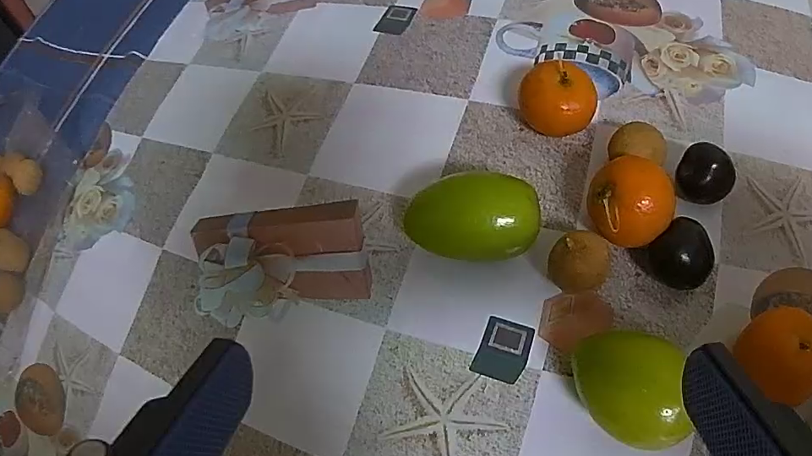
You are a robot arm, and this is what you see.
Prompt: Rotate this image 180 degrees: would the brown fruit located at (578, 261) then appear lower than the dark fruit located at (705, 177)?
Response: no

Prompt: Of the dark fruit located at (705, 177) or the brown fruit located at (578, 261), which would a left-moving sweep hit last?
Response: the brown fruit

Prompt: Which way would a fan aimed from the dark fruit located at (705, 177) at the green fruit located at (470, 215) push the air, left or right as seen by the camera?
Response: left

Prompt: Within the frame, could more equal-width items be lined up side by side to the left of the brown fruit located at (578, 261) than to its right?
Response: yes

